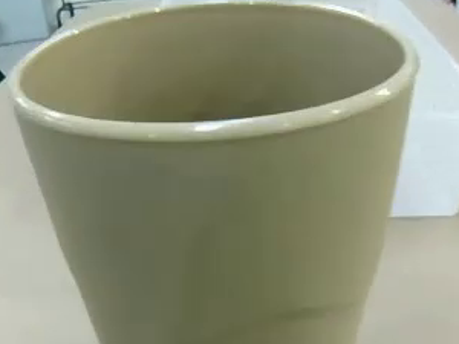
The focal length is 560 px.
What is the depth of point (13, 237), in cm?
34.0
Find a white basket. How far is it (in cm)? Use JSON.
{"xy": [439, 162], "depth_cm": 28.6}
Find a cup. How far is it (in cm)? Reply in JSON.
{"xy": [214, 146], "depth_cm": 7.5}
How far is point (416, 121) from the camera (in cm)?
26.9
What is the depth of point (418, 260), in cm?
28.5
